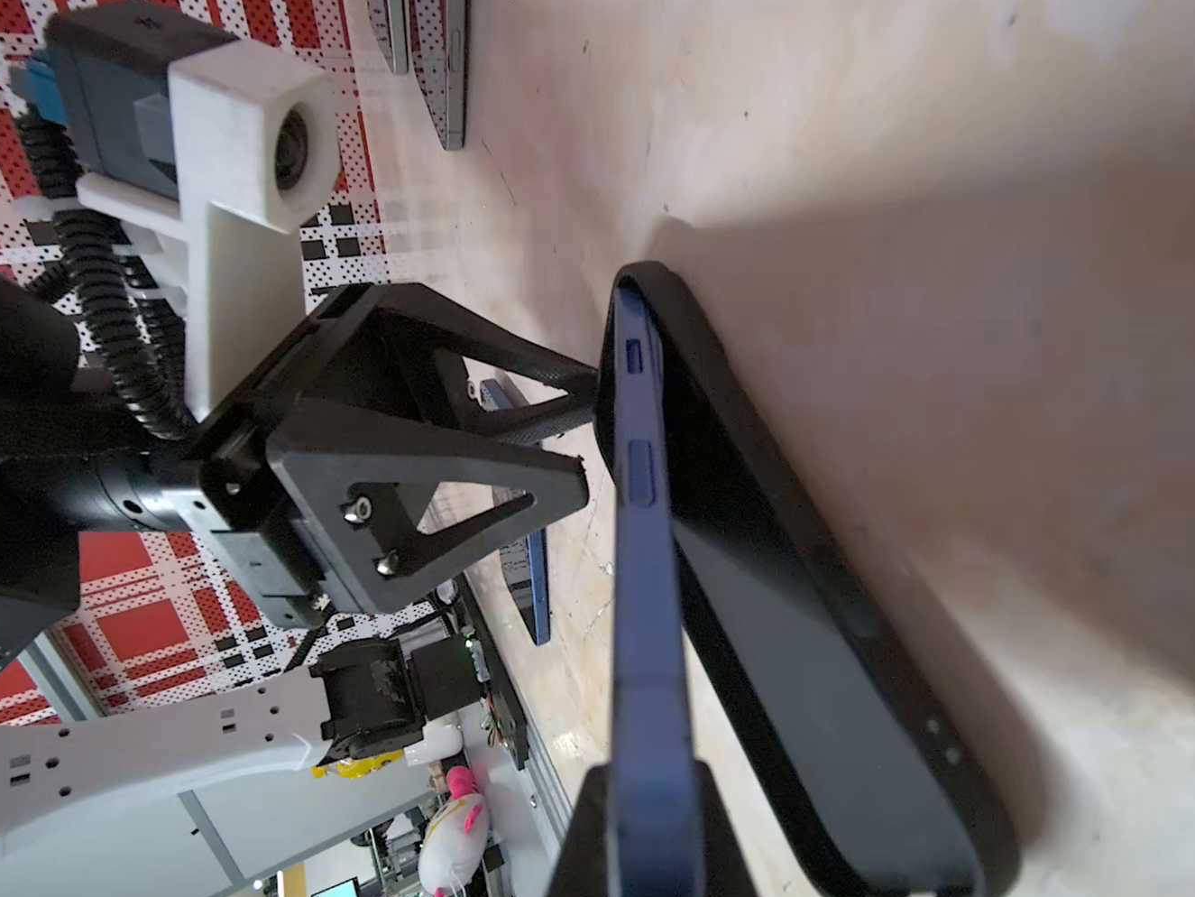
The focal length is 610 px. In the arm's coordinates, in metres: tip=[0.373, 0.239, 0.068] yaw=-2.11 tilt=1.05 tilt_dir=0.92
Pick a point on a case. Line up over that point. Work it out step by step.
Case: pixel (803, 642)
Where the gripper would land: (854, 701)
Gap right in the image ≈ -0.013 m
Gap up in the image ≈ 0.005 m
Image right, in the arm's axes = (cos(yaw), sin(yaw)) = (cos(-2.11), sin(-2.11)) = (-0.513, -0.858)
Image up, in the arm's axes = (-sin(yaw), cos(yaw)) = (0.858, -0.513)
Move = gap right · image right + gap up · image up = -0.013 · (-0.513, -0.858) + 0.005 · (0.858, -0.513) = (0.011, 0.009) m
Goal = tip + move = (0.373, 0.239) + (0.011, 0.009) = (0.384, 0.248) m
Distance to move = √(0.011² + 0.009²) = 0.014 m
Lined up to begin with (within 0.02 m)? 0.014 < 0.02, so yes
